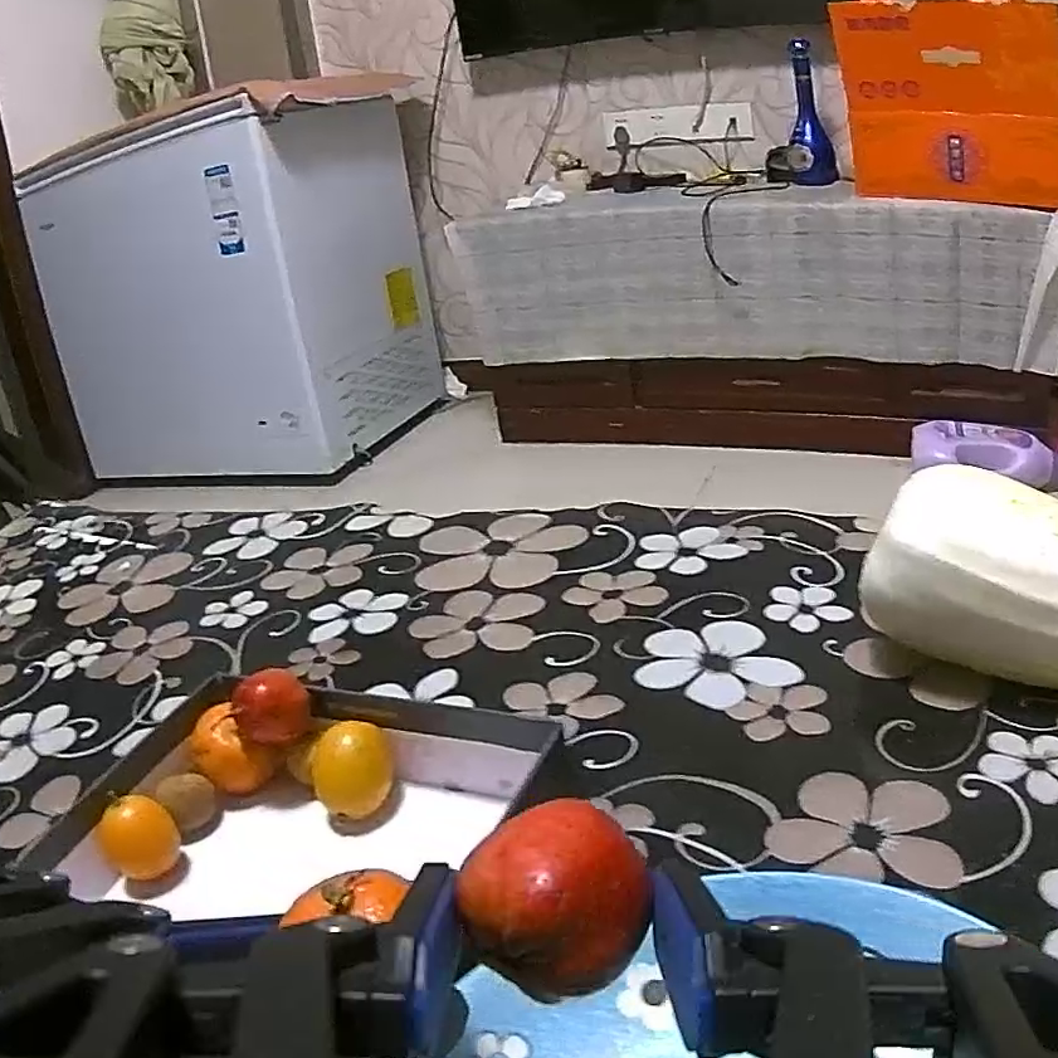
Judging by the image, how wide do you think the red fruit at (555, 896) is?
0.03 metres

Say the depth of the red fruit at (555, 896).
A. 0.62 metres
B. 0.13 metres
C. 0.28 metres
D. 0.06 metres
B

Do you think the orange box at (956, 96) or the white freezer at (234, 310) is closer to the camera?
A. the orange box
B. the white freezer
A

